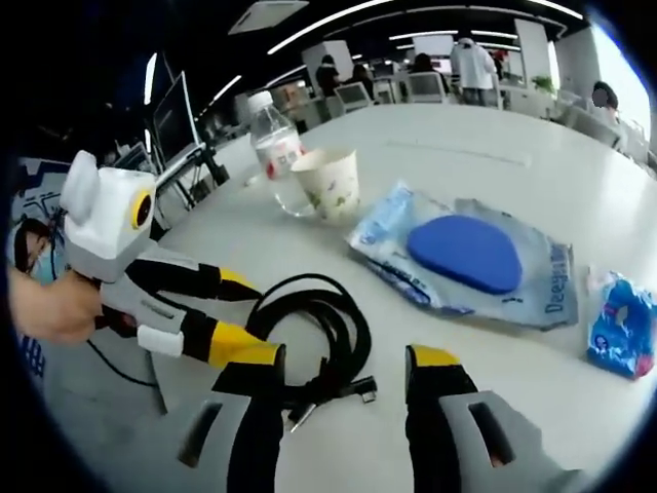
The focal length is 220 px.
### To bring the blue patterned pack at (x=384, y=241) to the plastic bottle, should the robot move it toward the left or the right side of the image? Format: JSON
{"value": "left"}

### Is the paper cup over 3 centimeters wide? Format: JSON
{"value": true}

### Which is it in the photo: is the plastic bottle up or down from the blue patterned pack? Format: JSON
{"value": "up"}

### Camera directions only: what left/right, up/down and forward/back move takes the plastic bottle at (x=274, y=136) to the paper cup at (x=326, y=172)? I need it in centimetres. Positive means right and down and forward. Format: JSON
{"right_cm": 6.5, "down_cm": 5.8, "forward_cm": -2.0}

